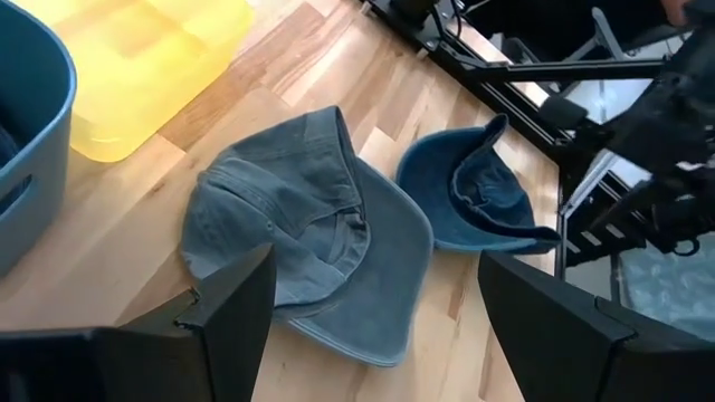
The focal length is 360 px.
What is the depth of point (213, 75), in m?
0.352
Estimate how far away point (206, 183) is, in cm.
28.5
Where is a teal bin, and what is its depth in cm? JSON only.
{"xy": [38, 76], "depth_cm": 19.8}
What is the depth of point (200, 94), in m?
0.348
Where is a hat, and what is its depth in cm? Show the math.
Pixel: (288, 193)
Opposite edges: (213, 164), (423, 275)
Size in pixels = √((423 − 213)² + (275 − 164)²) = 238 px
True size ≈ 22.4 cm
Distance = focal length × true size ÷ size in pixels = 360 × 22.4 ÷ 238 = 33.9 cm
